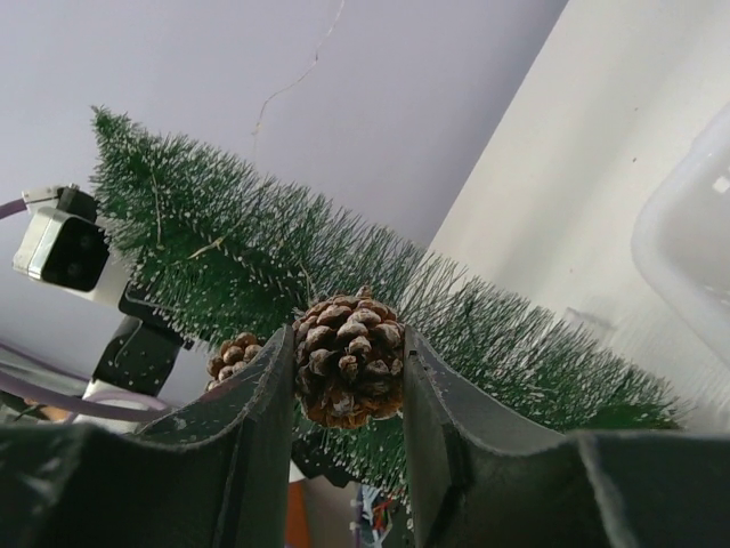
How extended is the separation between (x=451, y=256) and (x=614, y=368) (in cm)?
40.8

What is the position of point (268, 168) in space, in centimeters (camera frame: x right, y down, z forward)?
(-14.7, -16.7, 68.2)

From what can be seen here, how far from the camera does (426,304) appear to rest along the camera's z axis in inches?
8.14

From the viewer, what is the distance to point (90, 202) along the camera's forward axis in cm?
27.1

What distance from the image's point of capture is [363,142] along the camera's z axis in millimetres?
694

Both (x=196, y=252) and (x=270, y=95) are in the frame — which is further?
(x=270, y=95)

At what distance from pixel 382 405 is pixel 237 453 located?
78mm

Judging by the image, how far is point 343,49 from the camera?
642 millimetres

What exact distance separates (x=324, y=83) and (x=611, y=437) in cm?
69.1

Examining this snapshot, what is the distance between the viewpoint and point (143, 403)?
395 mm

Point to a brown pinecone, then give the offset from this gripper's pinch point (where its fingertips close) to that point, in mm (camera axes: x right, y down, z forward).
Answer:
(347, 367), offset (-1, 6, -18)

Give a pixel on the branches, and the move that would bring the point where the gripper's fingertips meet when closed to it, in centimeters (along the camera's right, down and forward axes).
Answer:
(227, 244), offset (-5.7, -3.5, 4.9)

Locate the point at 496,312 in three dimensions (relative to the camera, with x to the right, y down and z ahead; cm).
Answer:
(6.2, 1.6, 21.1)

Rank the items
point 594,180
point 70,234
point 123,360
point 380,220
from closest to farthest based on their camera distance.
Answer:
point 70,234 < point 123,360 < point 594,180 < point 380,220

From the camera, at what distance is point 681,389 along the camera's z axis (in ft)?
0.938

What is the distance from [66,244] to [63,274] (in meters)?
0.018

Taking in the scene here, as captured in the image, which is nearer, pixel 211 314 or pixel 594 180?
pixel 211 314

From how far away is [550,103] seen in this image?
55.0cm

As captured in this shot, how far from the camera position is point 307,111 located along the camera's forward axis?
66.2 cm
